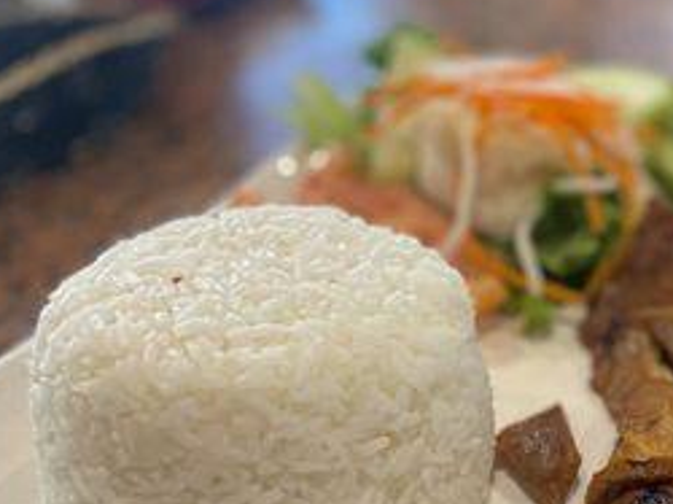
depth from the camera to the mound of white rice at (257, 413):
36.2 cm
